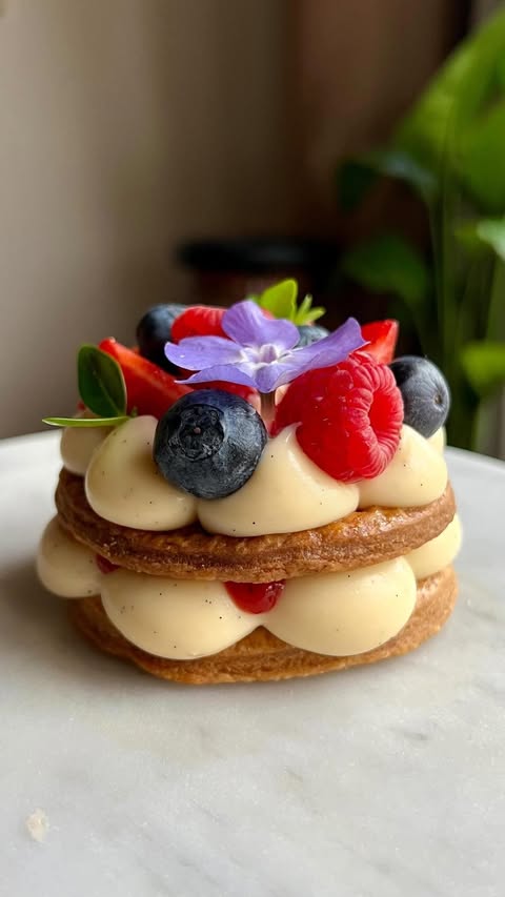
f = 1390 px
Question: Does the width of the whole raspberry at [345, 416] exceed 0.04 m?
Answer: No.

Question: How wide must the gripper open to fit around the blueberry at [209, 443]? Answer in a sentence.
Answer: I'd say 0.018 m.

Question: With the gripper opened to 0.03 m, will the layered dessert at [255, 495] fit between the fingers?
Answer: No.

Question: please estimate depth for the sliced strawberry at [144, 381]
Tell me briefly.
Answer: Somewhere near 0.241 m.

